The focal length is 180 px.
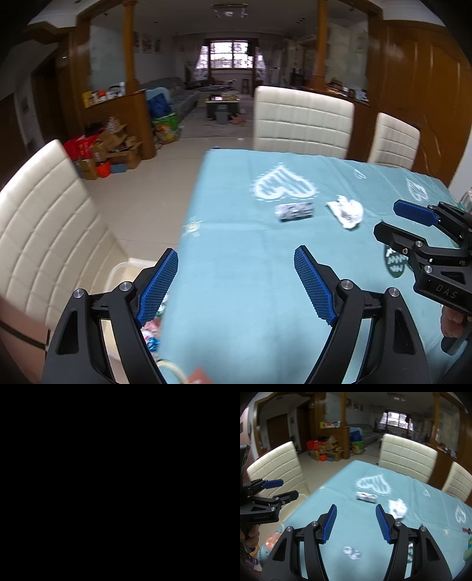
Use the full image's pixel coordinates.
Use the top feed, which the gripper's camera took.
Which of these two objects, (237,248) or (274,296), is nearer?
(274,296)

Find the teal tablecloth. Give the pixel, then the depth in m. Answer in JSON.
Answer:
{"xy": [236, 206], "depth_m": 0.374}

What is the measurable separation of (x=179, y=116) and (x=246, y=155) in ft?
9.742

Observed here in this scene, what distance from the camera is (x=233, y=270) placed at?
26.9 centimetres

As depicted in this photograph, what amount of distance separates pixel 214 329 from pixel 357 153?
2.453m

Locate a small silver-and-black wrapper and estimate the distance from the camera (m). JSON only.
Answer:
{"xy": [295, 211], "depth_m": 0.337}

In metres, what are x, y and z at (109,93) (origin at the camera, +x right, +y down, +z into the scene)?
(-1.546, -1.296, 1.494)

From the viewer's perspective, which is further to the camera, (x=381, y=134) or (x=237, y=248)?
(x=381, y=134)

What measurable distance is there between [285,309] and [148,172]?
197.0 cm

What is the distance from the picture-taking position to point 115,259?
49.6 centimetres

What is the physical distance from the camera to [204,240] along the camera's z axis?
1.022ft

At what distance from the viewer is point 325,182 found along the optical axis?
0.448 metres

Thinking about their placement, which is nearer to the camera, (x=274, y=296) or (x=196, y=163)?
(x=274, y=296)

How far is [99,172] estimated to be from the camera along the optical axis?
1.731m

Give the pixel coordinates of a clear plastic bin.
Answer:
(118, 272)

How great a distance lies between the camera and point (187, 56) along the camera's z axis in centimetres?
412.4

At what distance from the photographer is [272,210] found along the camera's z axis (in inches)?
14.52

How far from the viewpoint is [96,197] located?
59.47 inches

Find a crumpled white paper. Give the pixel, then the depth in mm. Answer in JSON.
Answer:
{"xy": [347, 211], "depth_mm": 337}

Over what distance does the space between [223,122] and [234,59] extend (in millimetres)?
3320

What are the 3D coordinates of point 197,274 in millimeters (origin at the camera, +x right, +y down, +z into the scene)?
(-61, 116, 261)
